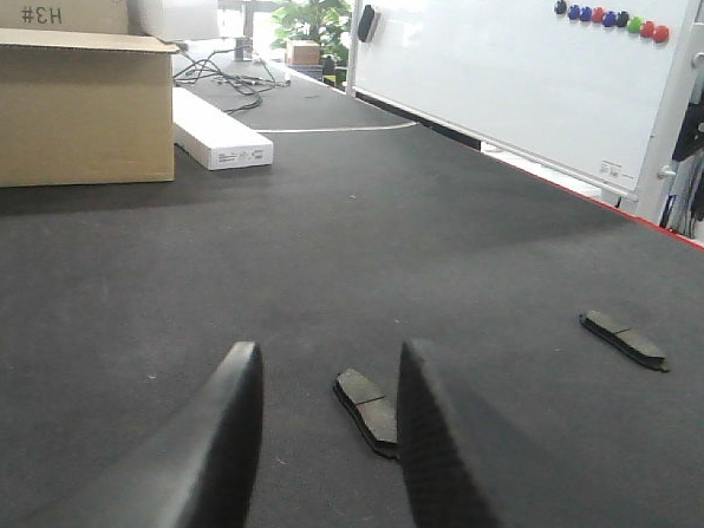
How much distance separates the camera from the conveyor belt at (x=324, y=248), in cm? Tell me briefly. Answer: The conveyor belt at (x=324, y=248) is at a depth of 85.3 cm.
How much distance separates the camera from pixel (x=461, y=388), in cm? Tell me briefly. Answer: Pixel (x=461, y=388) is at a depth of 10.5 cm.
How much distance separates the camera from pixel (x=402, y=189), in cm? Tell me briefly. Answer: Pixel (x=402, y=189) is at a depth of 113.6 cm.
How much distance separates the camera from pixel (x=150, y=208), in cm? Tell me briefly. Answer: Pixel (x=150, y=208) is at a depth of 92.5 cm.
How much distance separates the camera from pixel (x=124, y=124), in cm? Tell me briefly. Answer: Pixel (x=124, y=124) is at a depth of 96.2 cm.
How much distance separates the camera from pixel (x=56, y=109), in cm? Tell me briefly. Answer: Pixel (x=56, y=109) is at a depth of 90.7 cm.
